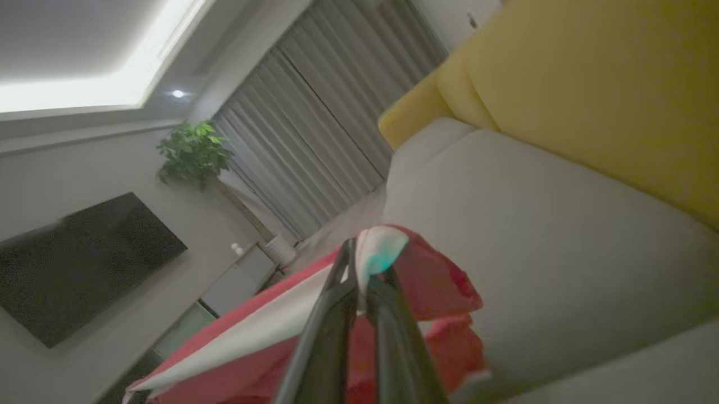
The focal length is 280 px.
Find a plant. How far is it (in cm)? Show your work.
Position in the image: (193, 152)
Edge pixels: (165, 183), (218, 132)
Size in the image = sqrt((218 - 165)^2 + (183 - 132)^2) = 74 px
Real size ≈ 79.9 cm
Distance = focal length * real size / size in the image = 280 * 79.9 / 74 = 302.3 cm
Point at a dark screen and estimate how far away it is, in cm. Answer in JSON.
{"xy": [85, 264], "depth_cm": 189.2}
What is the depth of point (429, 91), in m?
2.31
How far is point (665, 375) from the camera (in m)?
0.21
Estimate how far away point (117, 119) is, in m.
2.77
